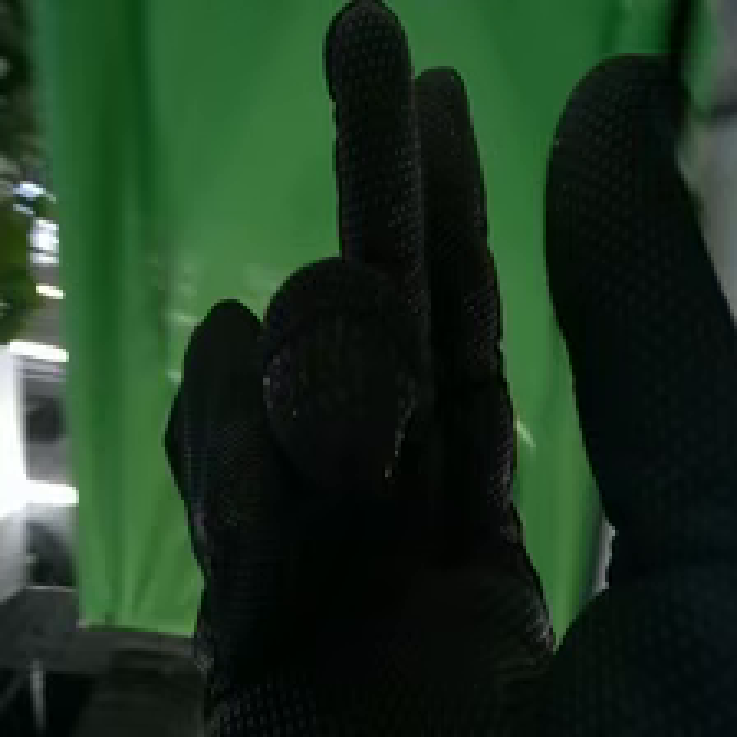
1. How far are the surface at (110, 370) and the surface at (172, 64) from each other?
[a] 53 cm [b] 109 cm
[a] 53 cm
2. What's the z-distance of the surface at (482, 120) from the camera?
[a] 61 cm [b] 106 cm
[b] 106 cm
3. The surface at (70, 301) is how far from the camera?
[a] 151 cm [b] 102 cm
[b] 102 cm
4. distance camera the surface at (192, 225)
[a] 108 cm [b] 40 cm [c] 66 cm
[a] 108 cm
5. How long would a straight line from the surface at (70, 301) to the surface at (482, 120) be?
[a] 119 cm [b] 408 cm [c] 756 cm [d] 220 cm
[a] 119 cm
6. Give me the range from the camera to the surface at (110, 370).
[a] 109 cm [b] 31 cm [c] 71 cm [d] 47 cm
[a] 109 cm
7. Give me the depth of the surface at (113, 245).
[a] 34 cm [b] 105 cm [c] 60 cm
[b] 105 cm
